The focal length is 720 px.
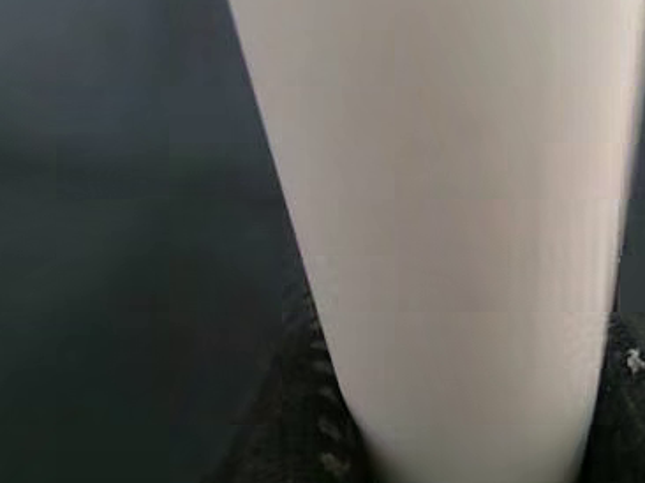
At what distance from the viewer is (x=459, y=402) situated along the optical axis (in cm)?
6.2

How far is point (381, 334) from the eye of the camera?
0.060 metres

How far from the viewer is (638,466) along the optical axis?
61 mm

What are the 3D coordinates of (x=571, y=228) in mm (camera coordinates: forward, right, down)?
(55, 20, -1)

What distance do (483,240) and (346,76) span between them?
0.016 meters

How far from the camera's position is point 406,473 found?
0.228 feet

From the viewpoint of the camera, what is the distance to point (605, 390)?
6.9 cm

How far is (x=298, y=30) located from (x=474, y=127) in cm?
1.5

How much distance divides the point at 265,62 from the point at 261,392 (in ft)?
0.108

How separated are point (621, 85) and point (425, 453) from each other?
0.037 m

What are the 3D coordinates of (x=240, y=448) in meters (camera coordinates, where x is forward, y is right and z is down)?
(0.067, -0.007, 0.019)

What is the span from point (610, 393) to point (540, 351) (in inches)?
0.59

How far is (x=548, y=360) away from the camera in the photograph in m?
0.060

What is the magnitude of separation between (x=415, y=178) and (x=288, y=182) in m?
0.012

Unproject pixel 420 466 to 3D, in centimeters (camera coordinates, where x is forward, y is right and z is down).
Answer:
(6.8, 1.0, 2.2)

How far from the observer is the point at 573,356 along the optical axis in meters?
0.061

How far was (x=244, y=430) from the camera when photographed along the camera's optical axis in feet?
0.225

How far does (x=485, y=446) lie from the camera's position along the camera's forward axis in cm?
6.5
